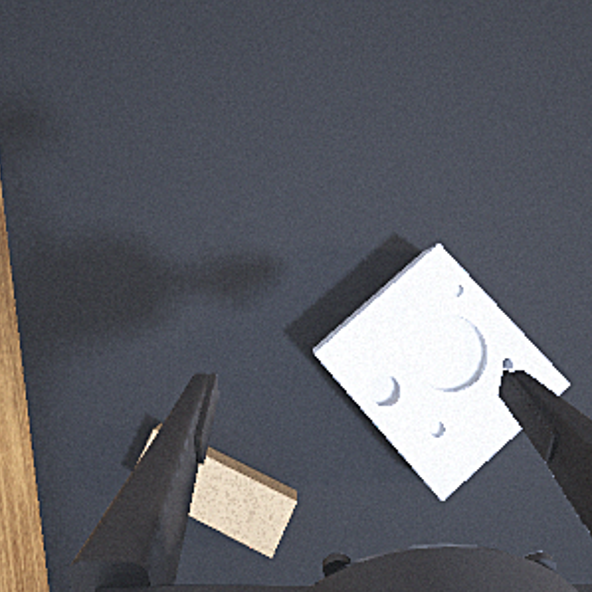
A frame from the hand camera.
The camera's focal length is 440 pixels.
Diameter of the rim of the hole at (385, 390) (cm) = 2.0
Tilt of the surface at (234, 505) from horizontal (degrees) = 0
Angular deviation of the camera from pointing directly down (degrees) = 3
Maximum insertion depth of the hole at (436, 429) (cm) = 0.4
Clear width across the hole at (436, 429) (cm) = 1.0
